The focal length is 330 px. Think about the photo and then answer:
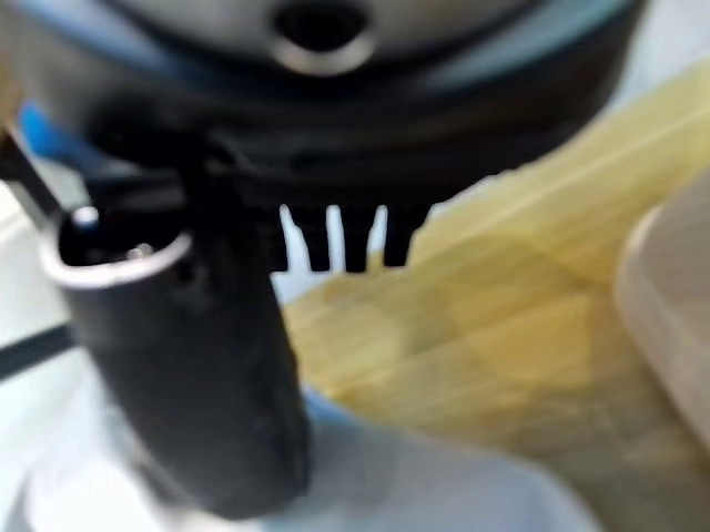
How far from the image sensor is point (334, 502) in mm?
105

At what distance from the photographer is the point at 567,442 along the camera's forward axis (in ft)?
0.436

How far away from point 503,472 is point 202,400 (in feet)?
0.349

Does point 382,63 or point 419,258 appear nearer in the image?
point 382,63

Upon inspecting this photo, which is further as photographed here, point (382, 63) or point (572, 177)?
point (572, 177)

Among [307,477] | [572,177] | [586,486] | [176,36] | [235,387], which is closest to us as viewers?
[176,36]

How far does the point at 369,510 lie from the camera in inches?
4.12

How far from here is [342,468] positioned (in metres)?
0.111

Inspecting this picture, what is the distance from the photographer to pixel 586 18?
45 mm

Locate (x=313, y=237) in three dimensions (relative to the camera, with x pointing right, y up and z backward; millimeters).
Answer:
(-15, 13, -119)

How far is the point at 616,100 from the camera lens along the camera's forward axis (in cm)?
18.8

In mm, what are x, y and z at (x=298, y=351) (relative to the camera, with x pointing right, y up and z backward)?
(-44, -61, -264)

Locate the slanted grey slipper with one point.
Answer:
(443, 488)

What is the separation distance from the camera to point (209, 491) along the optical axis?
3.06 inches

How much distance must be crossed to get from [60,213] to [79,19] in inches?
1.14

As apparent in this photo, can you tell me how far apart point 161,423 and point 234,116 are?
0.183 ft

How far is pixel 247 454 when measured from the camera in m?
0.074

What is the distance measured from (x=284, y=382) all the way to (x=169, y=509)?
9.0 cm
